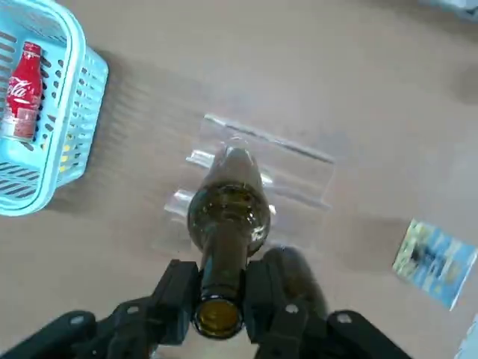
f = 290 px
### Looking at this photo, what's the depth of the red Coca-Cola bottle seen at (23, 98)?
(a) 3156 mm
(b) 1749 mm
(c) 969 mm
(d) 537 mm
(d)

